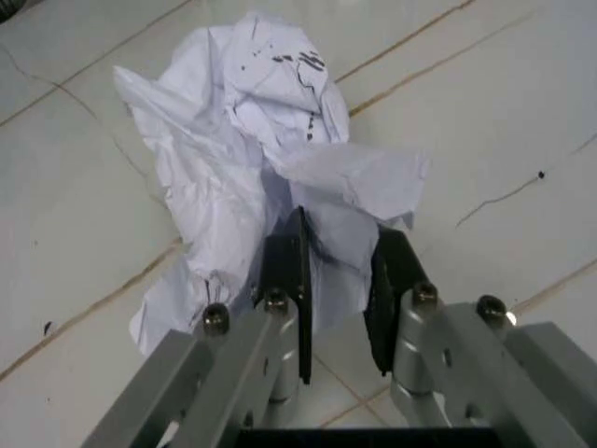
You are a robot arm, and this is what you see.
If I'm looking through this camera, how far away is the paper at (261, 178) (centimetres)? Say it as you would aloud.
fifteen centimetres

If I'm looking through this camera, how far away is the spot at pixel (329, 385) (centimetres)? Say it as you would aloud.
thirteen centimetres

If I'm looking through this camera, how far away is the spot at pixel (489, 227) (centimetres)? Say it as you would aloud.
fourteen centimetres

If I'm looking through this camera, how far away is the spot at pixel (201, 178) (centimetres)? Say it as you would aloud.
fifteen centimetres

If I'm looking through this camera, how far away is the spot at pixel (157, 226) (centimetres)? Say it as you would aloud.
twenty-one centimetres

